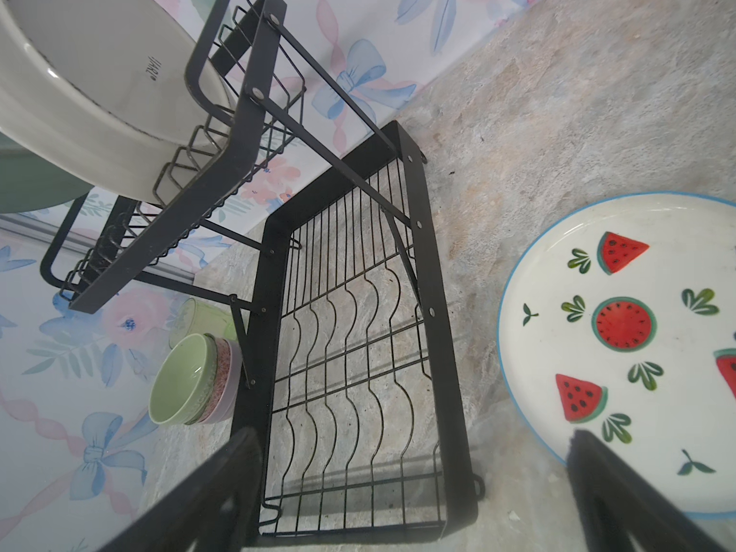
### Does the end effector need a leftward or rightward shift to align with the cream plate at pixel [83, 51]?
left

### fingertips to the cream plate at pixel [83, 51], forward component along the tool axis only?
approximately 0.171 m

